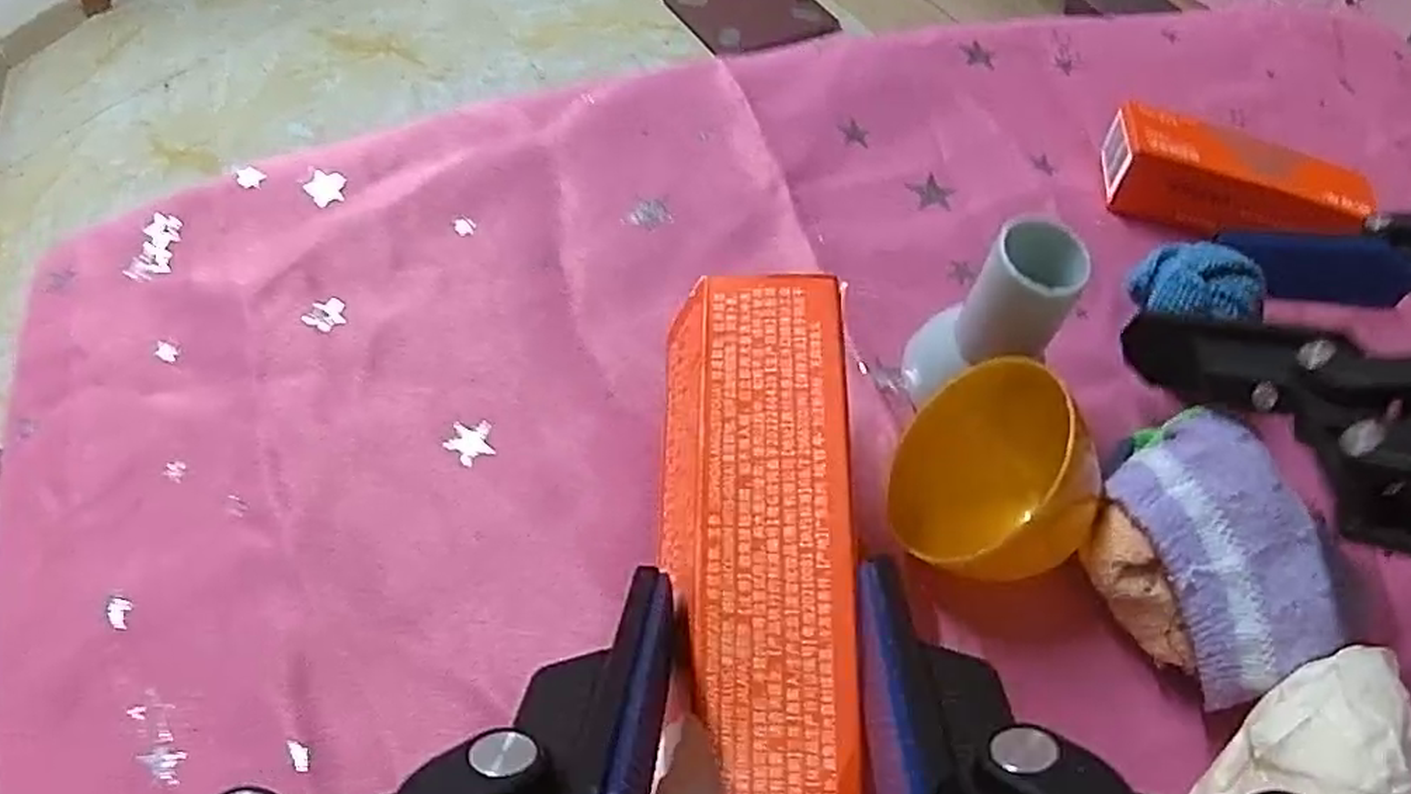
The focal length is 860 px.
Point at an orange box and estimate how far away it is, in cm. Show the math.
Pixel: (758, 540)
Opposite edges: (662, 559), (854, 551)
Apparent span = sqrt((854 - 662)^2 + (559 - 551)^2) = 192 px
Actual span ≈ 2.9 cm
Depth = focal length * actual span / apparent span = 860 * 2.9 / 192 = 13.0 cm
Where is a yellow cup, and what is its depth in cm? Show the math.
Pixel: (993, 477)
Opposite edges: (944, 387), (1037, 573)
Apparent span = sqrt((1037 - 944)^2 + (573 - 387)^2) = 208 px
Actual span ≈ 4.1 cm
Depth = focal length * actual span / apparent span = 860 * 4.1 / 208 = 17.0 cm
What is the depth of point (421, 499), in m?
0.171
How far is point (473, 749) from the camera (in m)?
0.075
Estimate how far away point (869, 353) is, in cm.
19.7
